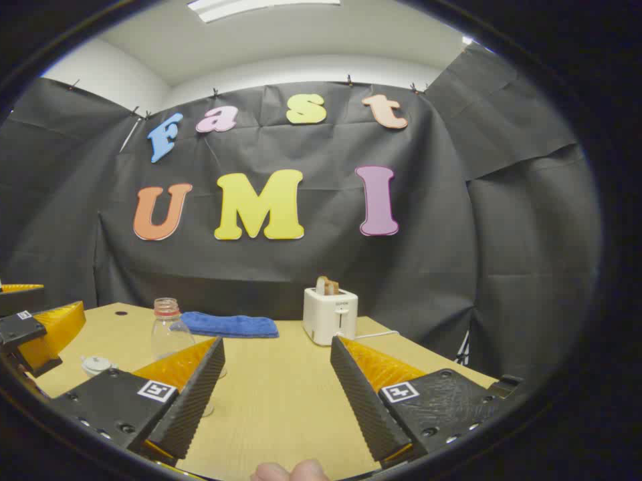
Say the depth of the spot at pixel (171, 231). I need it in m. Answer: 0.765 metres
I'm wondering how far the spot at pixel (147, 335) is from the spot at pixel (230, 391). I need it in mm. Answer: 365 millimetres
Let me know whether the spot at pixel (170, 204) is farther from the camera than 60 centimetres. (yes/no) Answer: yes
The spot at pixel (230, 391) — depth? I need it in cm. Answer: 27.2 centimetres
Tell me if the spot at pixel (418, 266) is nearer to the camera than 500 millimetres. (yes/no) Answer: no
